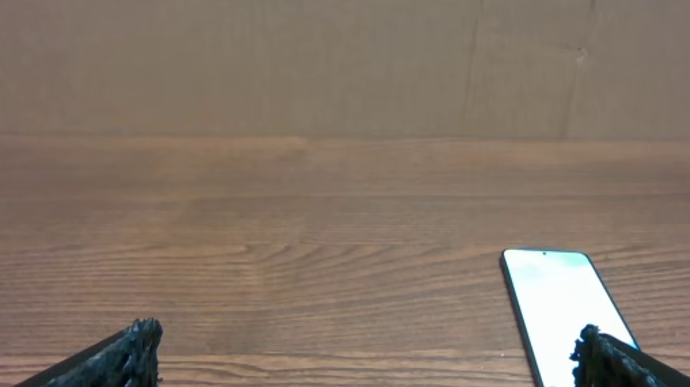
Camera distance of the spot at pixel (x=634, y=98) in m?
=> Approx. 0.587 m.
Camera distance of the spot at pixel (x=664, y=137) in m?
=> Approx. 0.610 m.
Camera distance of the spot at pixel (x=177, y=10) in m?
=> Approx. 0.544 m.
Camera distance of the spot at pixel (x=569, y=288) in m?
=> Approx. 0.336 m.
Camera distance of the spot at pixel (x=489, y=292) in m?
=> Approx. 0.348 m.
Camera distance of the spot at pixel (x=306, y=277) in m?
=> Approx. 0.368 m.
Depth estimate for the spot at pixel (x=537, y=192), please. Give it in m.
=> Approx. 0.484 m.
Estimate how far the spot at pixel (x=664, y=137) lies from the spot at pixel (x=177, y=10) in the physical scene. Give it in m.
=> Approx. 0.685 m.
